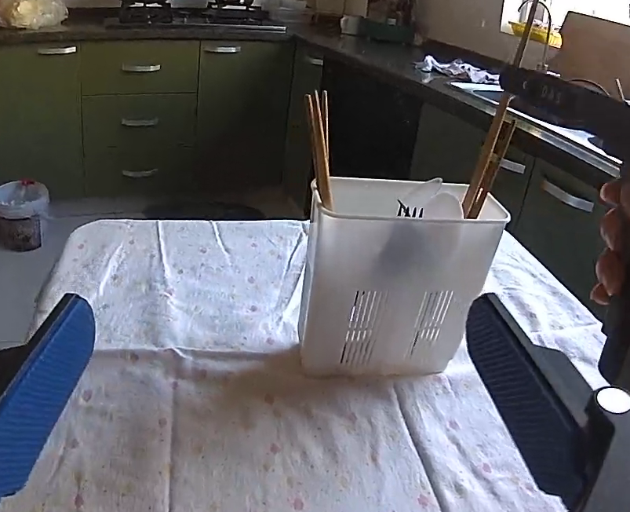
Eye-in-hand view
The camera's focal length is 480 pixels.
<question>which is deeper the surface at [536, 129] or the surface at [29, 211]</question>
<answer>The surface at [29, 211].</answer>
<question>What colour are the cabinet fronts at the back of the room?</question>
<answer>Dark olive green</answer>
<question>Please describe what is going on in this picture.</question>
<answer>A gripper with its fingers open faces a plastic container of chopsticks and other utensils on a table covered with a patterned cloth. Behind the table is a kitchen with cabinets, a dark countertop, a gas stove and a sink. Part of a person's hand shows at the right edge.</answer>
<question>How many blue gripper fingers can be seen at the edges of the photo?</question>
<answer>There are two blue gripper fingers.</answer>
